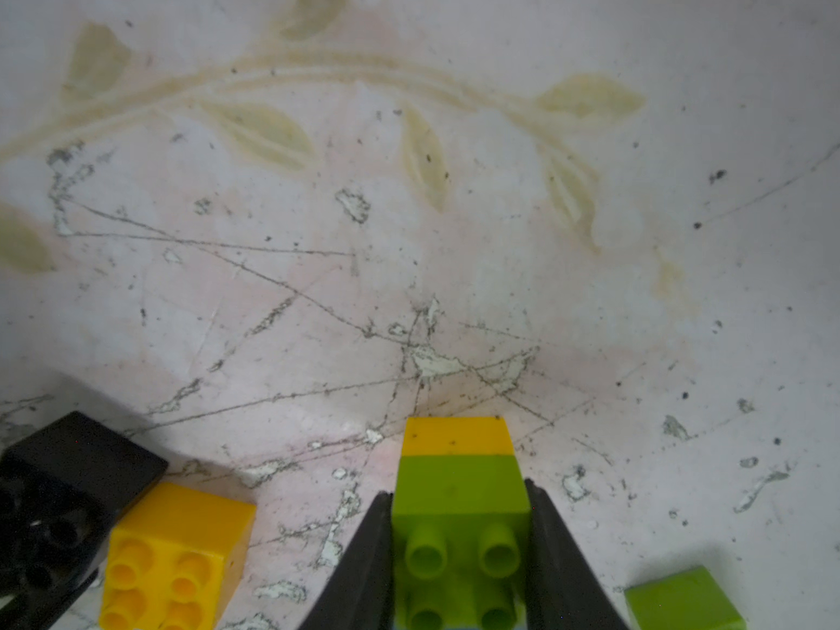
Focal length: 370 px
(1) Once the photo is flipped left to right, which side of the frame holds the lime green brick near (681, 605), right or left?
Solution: left
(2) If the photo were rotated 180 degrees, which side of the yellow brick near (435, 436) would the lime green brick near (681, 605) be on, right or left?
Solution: left
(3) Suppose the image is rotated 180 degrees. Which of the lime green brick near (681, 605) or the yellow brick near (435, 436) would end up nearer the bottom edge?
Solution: the yellow brick
